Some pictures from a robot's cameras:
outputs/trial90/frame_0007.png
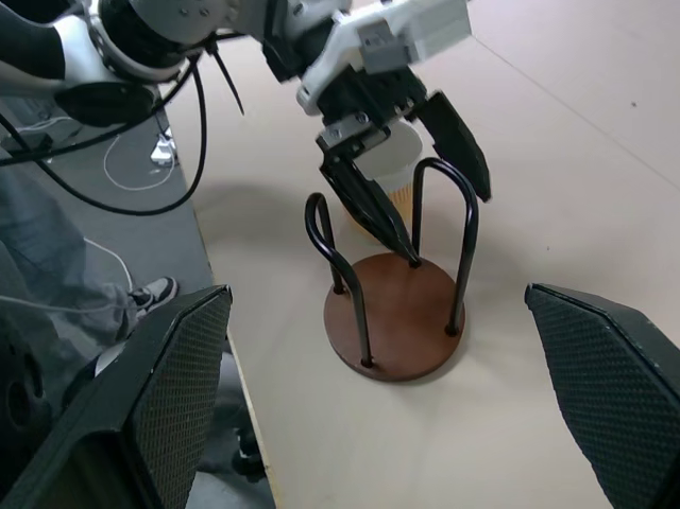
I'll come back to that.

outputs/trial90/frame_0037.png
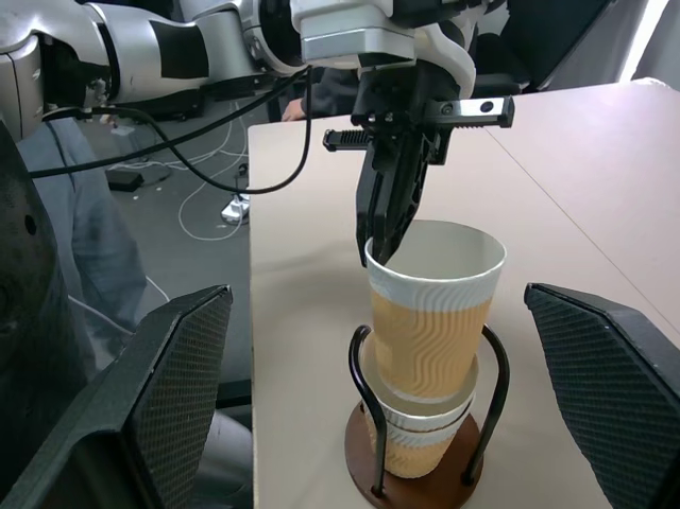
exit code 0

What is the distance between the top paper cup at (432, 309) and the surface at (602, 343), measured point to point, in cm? 11.2 cm
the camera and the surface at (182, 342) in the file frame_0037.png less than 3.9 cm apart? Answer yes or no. no
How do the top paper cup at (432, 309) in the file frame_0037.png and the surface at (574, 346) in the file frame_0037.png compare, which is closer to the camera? The surface at (574, 346) in the file frame_0037.png is closest.
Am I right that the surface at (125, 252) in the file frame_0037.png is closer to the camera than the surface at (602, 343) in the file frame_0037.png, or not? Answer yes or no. no
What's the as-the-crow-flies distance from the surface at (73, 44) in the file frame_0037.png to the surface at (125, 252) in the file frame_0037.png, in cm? Somewhere around 67.8 cm.
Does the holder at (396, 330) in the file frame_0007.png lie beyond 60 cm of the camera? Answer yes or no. no
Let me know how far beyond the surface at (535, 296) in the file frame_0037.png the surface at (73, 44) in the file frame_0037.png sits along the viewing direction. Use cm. by 15.5 cm
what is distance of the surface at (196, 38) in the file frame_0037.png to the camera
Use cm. Roughly 30.4 cm from the viewpoint.
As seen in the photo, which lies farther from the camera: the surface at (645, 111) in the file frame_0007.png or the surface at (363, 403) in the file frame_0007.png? It's the surface at (645, 111) in the file frame_0007.png.
